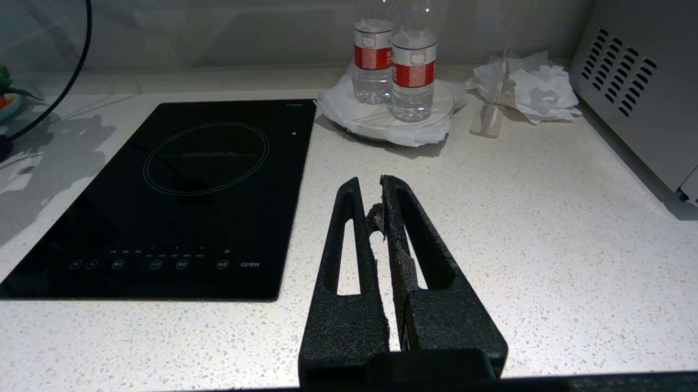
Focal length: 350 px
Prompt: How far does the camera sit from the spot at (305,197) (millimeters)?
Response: About 460 millimeters.

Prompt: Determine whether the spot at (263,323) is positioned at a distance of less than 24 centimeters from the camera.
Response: No.

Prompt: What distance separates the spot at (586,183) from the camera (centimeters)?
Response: About 46.1 centimeters.

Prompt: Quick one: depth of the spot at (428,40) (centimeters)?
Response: About 45.6 centimeters.

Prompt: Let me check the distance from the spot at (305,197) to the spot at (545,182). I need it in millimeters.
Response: About 319 millimeters.

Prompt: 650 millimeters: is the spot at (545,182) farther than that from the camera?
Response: No.

